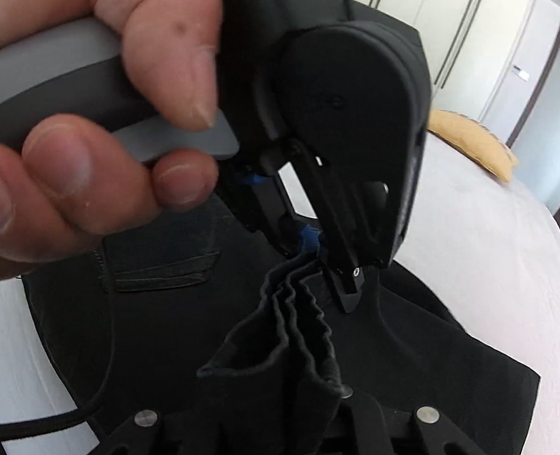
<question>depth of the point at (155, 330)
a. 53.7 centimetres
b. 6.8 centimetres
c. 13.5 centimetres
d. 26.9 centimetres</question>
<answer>c. 13.5 centimetres</answer>
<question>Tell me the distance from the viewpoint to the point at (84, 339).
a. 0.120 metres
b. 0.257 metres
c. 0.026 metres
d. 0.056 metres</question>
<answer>a. 0.120 metres</answer>
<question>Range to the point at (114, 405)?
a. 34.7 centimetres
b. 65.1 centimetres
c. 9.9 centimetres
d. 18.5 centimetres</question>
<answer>c. 9.9 centimetres</answer>
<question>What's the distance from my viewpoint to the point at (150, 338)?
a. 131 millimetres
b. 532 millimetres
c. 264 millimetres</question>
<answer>a. 131 millimetres</answer>
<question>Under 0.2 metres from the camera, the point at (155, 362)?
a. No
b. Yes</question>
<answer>b. Yes</answer>
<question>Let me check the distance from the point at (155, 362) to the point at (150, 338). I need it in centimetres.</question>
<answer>1.4 centimetres</answer>
